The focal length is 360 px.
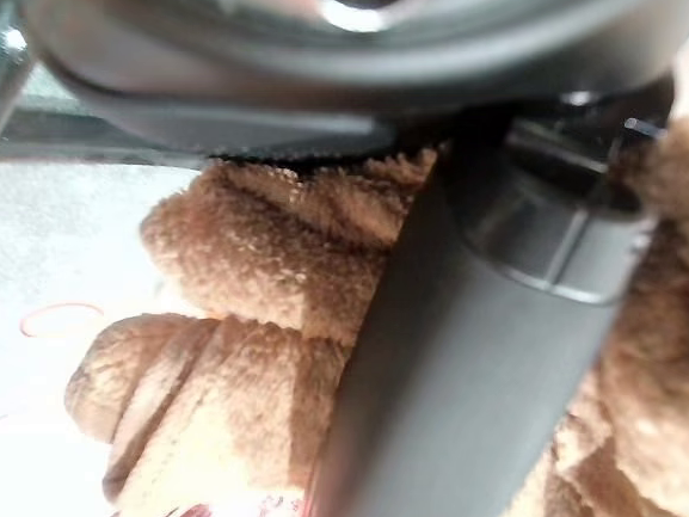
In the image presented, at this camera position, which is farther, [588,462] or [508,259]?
[588,462]

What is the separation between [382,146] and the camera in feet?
0.23

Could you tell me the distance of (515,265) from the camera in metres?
0.06

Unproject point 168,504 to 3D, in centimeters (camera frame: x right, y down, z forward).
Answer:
(-3.7, 5.2, 7.5)

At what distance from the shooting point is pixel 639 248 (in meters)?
0.06

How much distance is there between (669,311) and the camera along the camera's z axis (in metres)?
0.07

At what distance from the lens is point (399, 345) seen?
2.54 inches

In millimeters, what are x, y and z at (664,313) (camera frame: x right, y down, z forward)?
(60, 10, 67)

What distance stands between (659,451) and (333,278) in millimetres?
67

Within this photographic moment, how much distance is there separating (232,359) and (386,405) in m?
0.03

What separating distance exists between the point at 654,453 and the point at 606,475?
0.067ft

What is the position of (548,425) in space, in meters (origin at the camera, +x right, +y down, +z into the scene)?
(0.037, 0.030, 0.063)

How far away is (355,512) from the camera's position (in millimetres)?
71

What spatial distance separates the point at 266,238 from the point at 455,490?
2.38 inches

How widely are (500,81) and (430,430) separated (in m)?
0.06

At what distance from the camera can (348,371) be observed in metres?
0.08

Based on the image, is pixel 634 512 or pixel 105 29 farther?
pixel 634 512

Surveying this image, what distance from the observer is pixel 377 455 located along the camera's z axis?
6.7cm

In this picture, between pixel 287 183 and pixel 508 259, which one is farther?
pixel 287 183

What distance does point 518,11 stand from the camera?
4.5 cm
